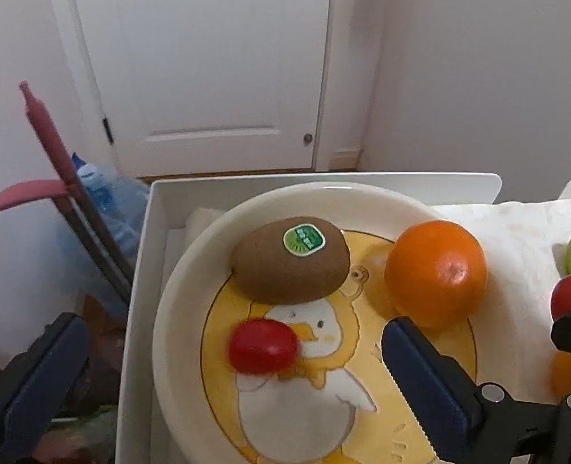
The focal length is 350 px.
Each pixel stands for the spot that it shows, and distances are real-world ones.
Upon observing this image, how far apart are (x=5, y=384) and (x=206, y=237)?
0.432 feet

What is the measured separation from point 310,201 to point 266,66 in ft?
3.032

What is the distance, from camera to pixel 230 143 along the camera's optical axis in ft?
3.974

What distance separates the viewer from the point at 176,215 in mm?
221

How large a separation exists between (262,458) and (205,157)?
1.205 meters

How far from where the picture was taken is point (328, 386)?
0.166 metres

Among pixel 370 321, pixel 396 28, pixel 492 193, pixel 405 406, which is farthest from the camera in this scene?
pixel 396 28

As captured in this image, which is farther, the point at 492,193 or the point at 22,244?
the point at 22,244

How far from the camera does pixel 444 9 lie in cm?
62.4

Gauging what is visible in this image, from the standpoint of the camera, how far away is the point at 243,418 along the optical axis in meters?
0.151

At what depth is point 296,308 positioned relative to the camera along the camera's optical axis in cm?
19.2

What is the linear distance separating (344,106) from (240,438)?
45.65 inches

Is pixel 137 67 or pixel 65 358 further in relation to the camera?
pixel 137 67

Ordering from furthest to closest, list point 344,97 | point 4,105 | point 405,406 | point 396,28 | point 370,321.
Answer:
point 344,97 > point 396,28 > point 4,105 > point 370,321 > point 405,406

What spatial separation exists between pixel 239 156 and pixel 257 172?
11.2 centimetres

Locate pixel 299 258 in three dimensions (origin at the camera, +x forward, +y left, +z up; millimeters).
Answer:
(171, -7, -13)

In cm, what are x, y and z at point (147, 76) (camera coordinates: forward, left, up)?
(94.4, 41.7, 48.3)

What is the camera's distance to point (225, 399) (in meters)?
0.155

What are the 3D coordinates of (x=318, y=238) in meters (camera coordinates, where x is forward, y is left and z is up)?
(0.178, -0.017, -0.003)

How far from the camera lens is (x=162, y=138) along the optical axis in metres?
1.140

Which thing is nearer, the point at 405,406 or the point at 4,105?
the point at 405,406

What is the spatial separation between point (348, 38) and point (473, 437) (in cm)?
109.3

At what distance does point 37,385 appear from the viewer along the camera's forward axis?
0.211ft
